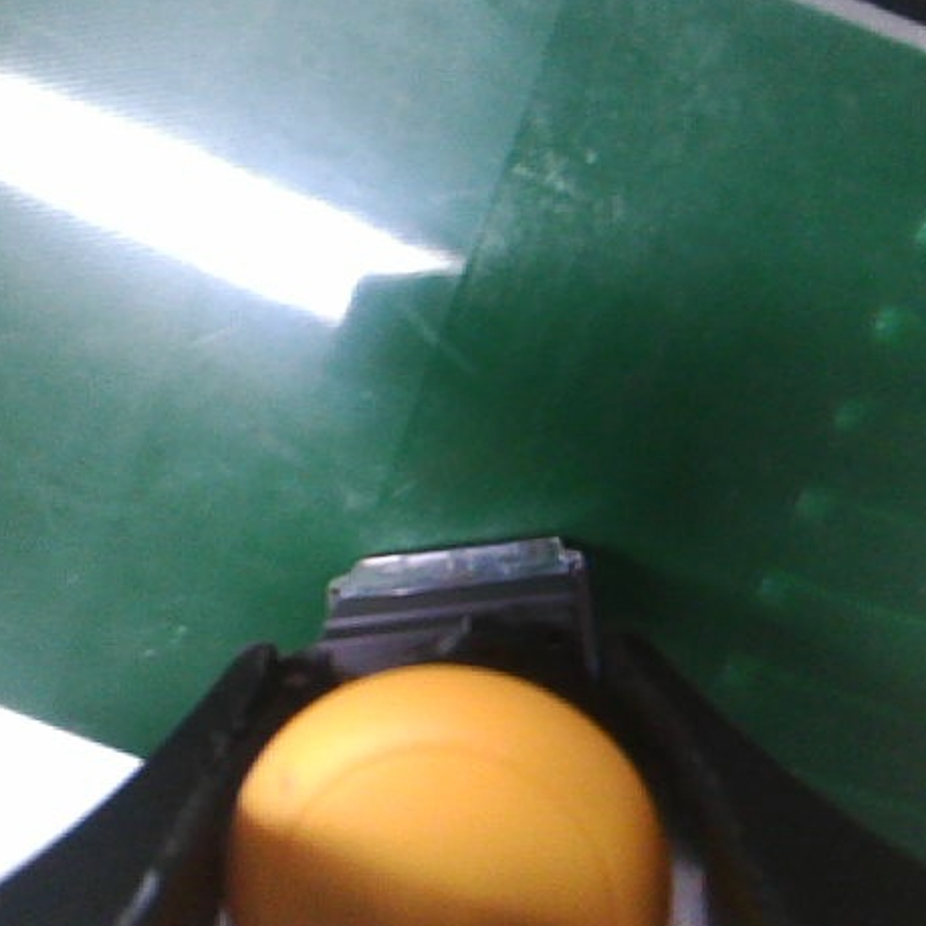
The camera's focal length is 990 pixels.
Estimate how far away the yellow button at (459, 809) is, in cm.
8.5
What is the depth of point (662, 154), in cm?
15.0
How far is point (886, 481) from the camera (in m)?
0.155
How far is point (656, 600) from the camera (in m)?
0.159
